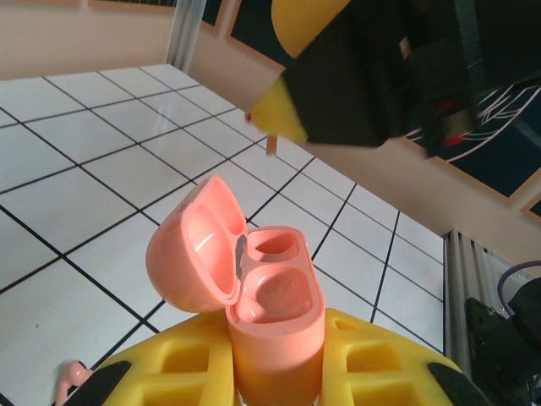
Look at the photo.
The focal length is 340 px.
What is the depth value of the salmon-pink charging case at x=275, y=296?
Answer:
81 mm.
How far does point x=343, y=133 lie from the point of view of this shot?
Answer:
153 mm.
Ranking point x=19, y=378 and point x=290, y=288 by distance from the camera, which comes out farther?
Answer:
Point x=19, y=378.
From this vantage point, how far off is point x=75, y=326?
Answer:
272 mm.
Along the viewing direction, how far away is point x=382, y=254?
Answer:
527 mm.
